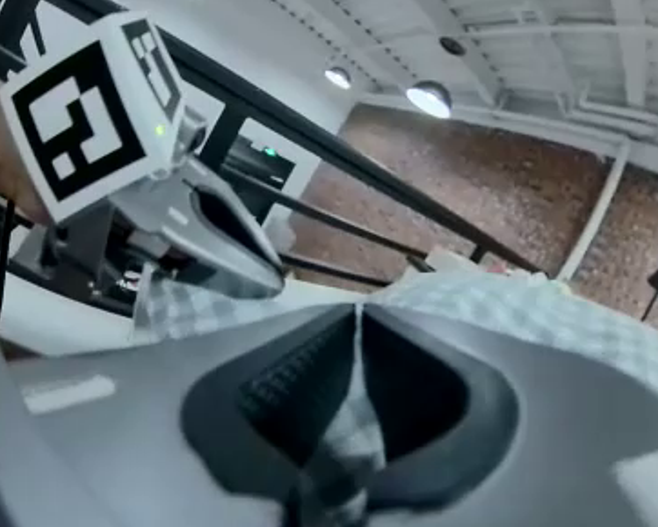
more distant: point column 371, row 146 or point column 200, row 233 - point column 371, row 146
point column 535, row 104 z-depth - 2.50 metres
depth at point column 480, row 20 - 1.83 metres
